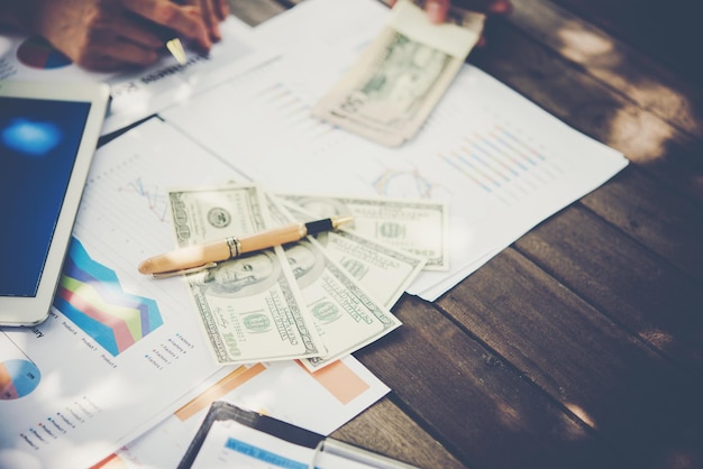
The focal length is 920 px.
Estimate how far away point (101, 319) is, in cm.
58.6
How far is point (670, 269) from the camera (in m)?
0.65
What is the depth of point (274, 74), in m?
0.75
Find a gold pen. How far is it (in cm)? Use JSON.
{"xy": [233, 248], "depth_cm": 61.4}
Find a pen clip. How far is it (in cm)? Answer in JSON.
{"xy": [183, 270], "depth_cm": 60.8}
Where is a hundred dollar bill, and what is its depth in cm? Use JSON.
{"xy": [243, 283], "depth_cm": 61.2}
